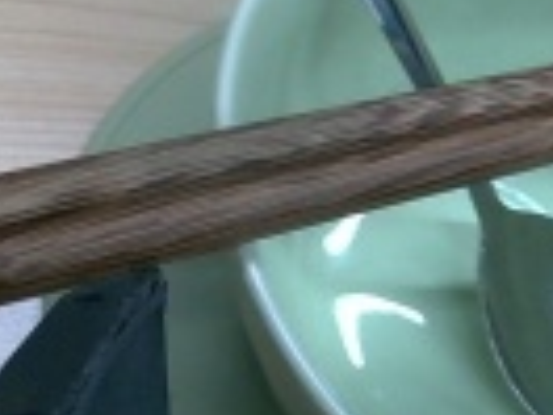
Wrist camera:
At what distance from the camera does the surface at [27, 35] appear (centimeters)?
roughly 20.1cm
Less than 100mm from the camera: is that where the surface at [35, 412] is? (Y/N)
Y
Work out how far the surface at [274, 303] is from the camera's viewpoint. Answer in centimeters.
roughly 9.0cm
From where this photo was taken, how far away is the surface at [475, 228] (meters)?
roughly 0.174m
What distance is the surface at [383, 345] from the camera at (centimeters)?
roughly 16.5cm
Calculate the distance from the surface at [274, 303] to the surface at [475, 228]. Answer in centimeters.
roughly 9.3cm
